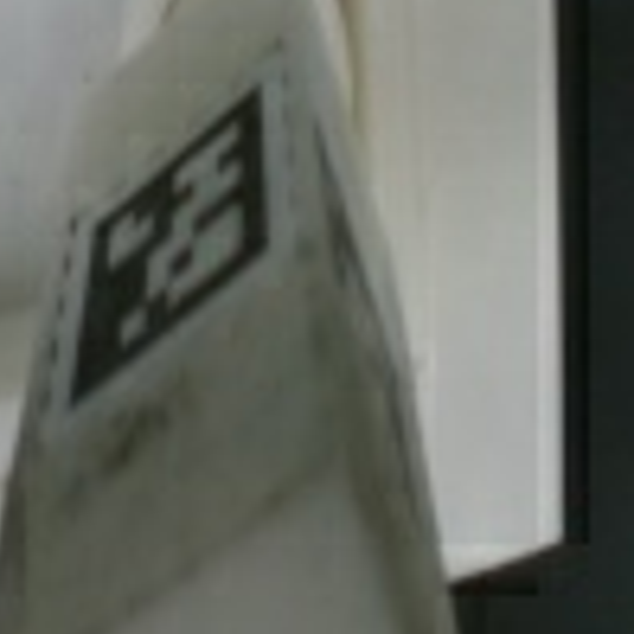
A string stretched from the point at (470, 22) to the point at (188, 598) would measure 8.9 centimetres.
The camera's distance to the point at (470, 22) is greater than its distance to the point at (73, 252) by 4.0 centimetres.
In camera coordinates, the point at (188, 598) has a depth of 6.8 centimetres.
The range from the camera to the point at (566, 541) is 19.6 centimetres.
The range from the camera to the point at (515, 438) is 15.7 centimetres.
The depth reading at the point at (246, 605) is 6.8 centimetres.
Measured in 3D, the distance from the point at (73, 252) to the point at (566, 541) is 11.9 centimetres.
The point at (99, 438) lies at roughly 8.2 centimetres from the camera.
